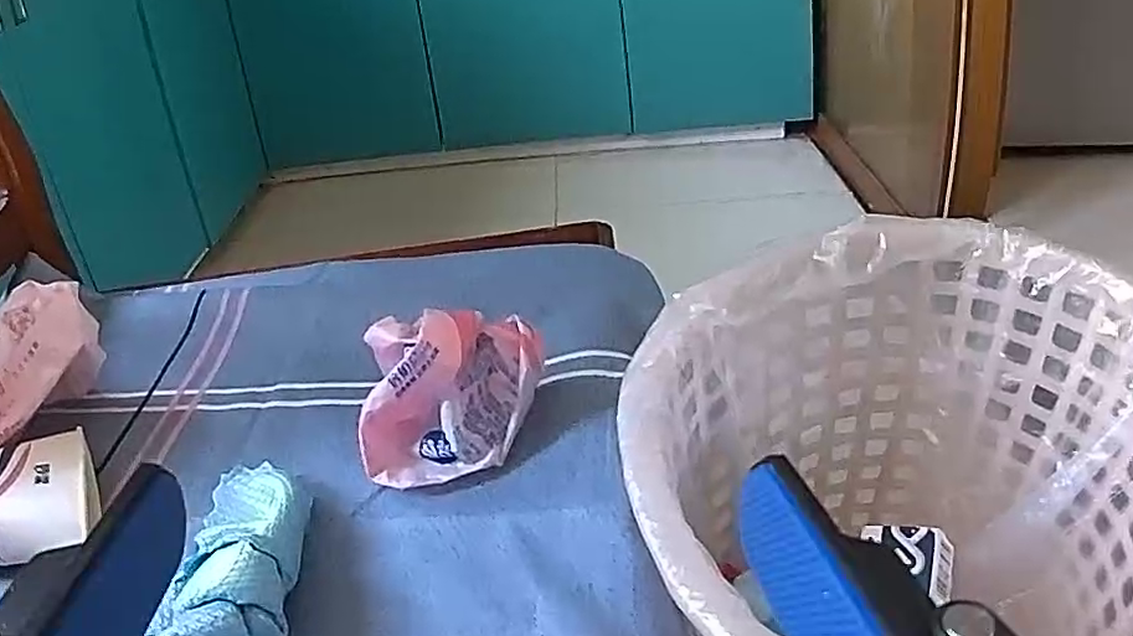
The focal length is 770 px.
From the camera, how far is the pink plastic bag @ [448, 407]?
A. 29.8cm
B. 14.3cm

A.

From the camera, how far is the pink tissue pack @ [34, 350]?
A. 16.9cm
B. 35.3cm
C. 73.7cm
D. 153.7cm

B.

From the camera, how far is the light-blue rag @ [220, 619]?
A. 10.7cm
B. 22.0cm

B.

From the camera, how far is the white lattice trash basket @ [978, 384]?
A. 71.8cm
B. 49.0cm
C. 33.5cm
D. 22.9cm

C.

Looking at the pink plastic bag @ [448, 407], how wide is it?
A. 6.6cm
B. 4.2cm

A.

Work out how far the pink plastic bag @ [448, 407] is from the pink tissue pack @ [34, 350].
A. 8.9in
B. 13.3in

A.

